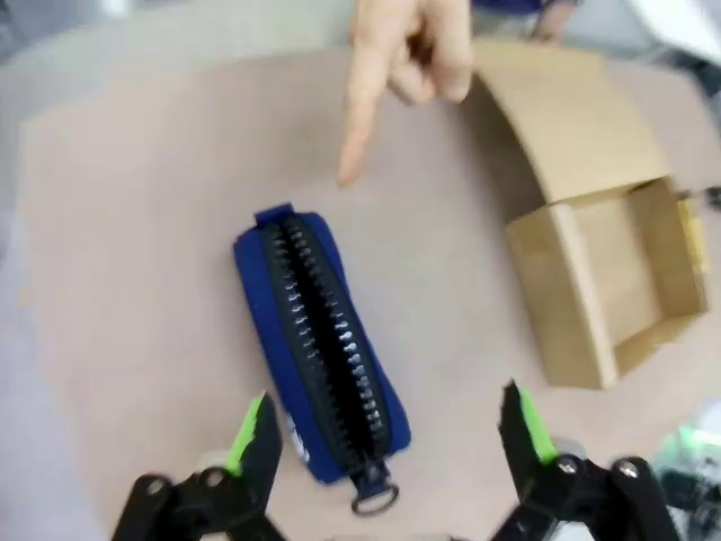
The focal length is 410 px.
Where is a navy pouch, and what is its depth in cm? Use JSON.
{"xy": [346, 416], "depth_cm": 25.8}
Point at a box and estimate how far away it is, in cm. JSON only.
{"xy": [606, 254], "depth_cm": 46.2}
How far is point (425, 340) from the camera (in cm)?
38.2
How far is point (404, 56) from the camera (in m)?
0.225
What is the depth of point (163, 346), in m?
0.322
